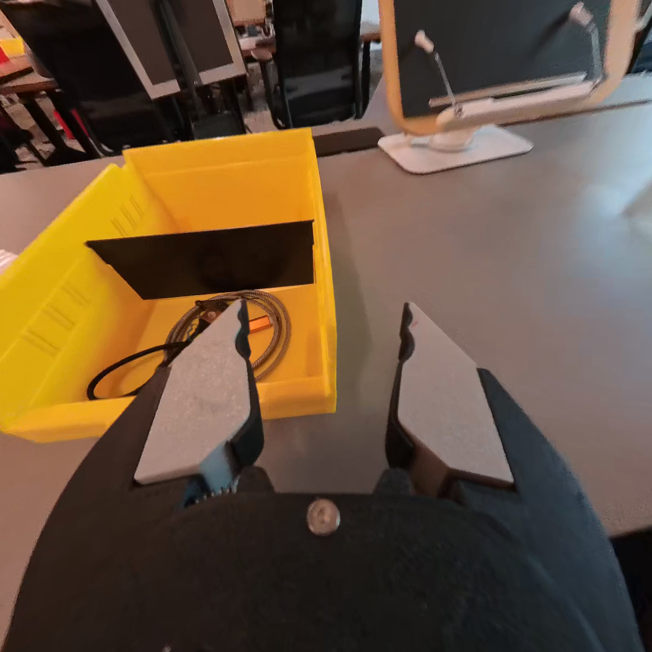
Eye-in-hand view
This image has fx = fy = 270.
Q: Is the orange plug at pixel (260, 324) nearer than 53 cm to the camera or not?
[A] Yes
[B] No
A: A
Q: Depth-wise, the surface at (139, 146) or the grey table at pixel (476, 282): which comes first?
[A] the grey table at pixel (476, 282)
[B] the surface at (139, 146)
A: A
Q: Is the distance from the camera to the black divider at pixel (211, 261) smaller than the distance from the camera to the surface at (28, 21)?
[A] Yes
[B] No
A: A
